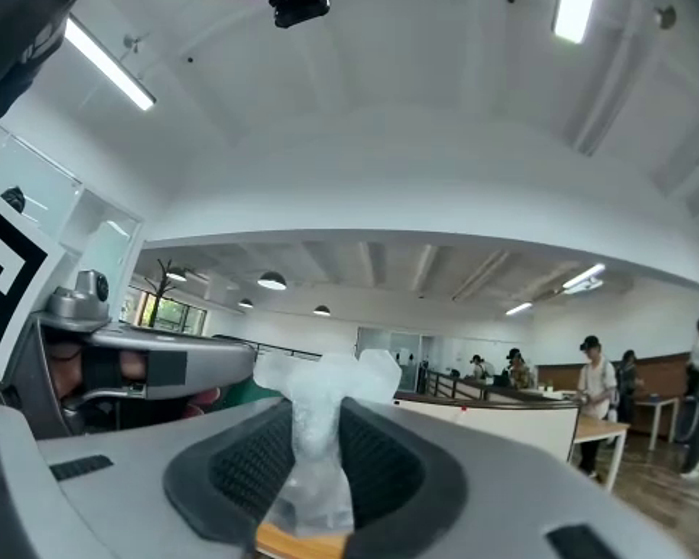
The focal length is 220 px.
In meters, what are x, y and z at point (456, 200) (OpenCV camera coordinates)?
(0.854, -0.623, 1.654)

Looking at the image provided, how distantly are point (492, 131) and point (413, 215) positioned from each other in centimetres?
140.2

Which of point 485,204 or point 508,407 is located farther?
point 485,204

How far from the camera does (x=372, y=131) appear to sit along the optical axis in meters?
2.094

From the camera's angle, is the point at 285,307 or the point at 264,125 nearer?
the point at 264,125

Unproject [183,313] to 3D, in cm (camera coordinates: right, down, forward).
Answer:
(-538.6, 106.2, 585.1)

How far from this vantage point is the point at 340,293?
705.9 cm

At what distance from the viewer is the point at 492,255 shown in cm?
415.8

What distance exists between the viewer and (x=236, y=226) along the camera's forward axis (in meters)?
1.960

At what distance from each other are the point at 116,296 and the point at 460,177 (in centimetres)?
398.7

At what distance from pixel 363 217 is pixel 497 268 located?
4144mm

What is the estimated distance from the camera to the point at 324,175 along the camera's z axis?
198.3 cm

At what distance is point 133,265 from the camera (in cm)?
207.8

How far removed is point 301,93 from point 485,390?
4166 millimetres

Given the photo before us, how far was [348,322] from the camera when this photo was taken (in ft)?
22.224

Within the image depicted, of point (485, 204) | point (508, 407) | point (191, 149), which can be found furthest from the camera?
point (191, 149)

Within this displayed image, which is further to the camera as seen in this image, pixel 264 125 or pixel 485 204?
pixel 264 125

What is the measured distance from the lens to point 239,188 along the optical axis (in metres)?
2.176

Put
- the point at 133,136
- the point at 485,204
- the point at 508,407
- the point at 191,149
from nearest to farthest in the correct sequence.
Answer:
the point at 508,407 → the point at 485,204 → the point at 133,136 → the point at 191,149

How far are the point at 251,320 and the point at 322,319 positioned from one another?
8.004ft

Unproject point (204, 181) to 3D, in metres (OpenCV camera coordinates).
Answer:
(-1.864, -1.340, 2.407)

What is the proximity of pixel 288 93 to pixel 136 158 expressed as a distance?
2.215 meters

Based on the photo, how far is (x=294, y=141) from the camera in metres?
2.282
